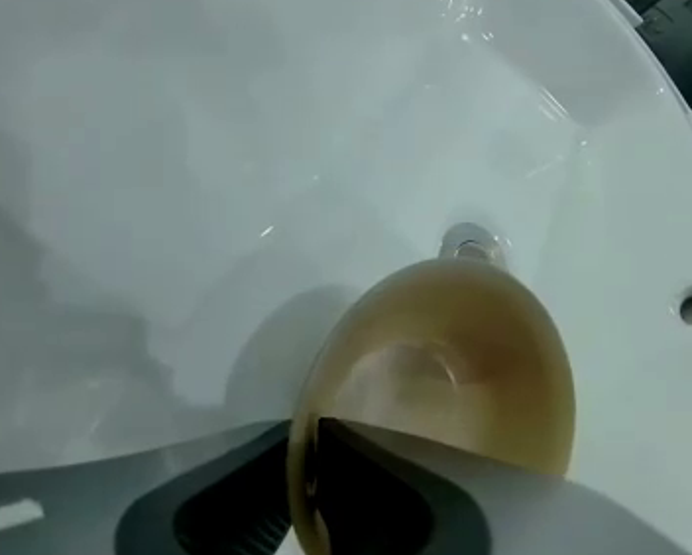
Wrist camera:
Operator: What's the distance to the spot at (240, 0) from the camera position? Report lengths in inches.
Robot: 7.5 inches
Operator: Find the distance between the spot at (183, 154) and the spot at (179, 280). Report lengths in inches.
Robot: 3.4 inches
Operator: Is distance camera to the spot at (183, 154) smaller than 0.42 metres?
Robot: yes
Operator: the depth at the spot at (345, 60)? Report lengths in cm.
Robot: 22.4 centimetres
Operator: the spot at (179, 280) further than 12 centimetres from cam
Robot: yes
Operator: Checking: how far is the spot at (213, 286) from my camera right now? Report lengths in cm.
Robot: 17.4 centimetres
